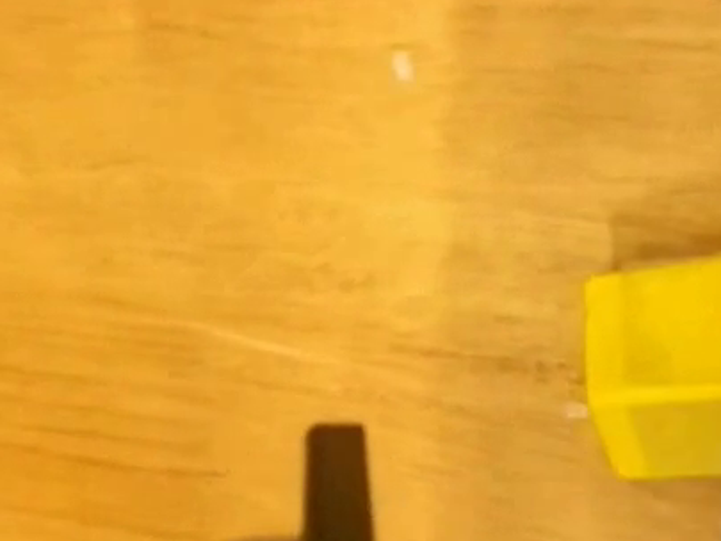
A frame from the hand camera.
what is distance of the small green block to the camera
not found
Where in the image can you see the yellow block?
(716, 331)
